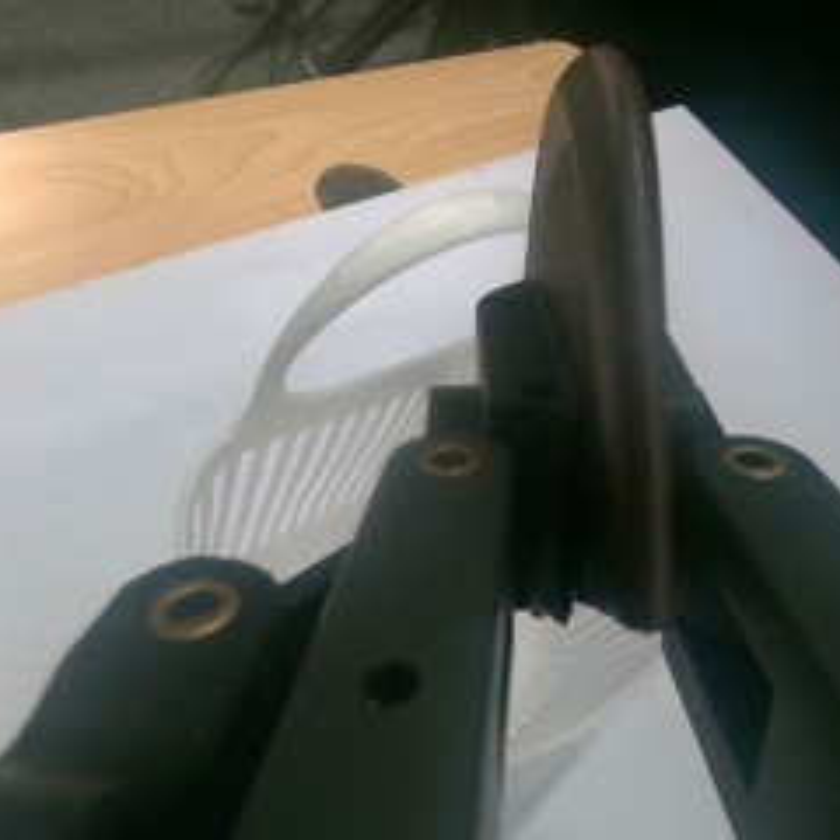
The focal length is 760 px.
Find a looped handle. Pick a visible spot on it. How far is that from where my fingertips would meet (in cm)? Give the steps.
Where the fingertips would meet: at (541, 387), depth ≈ 10.8 cm
Looped handle: at (477, 215), depth ≈ 15.0 cm
Ahead = object depth - fingertip depth = 15.0 - 10.8 = 4.2 cm
Right of the fingertips ≈ -1.1 cm
Down from the fingertips ≈ -3.6 cm
Total distance = √(ahead² + right² + down²) = √(4.2² + (-1.1)² + (-3.6)²) = 5.6 cm
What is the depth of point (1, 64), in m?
1.101
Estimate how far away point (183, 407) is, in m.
0.259
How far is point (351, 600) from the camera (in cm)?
6.2
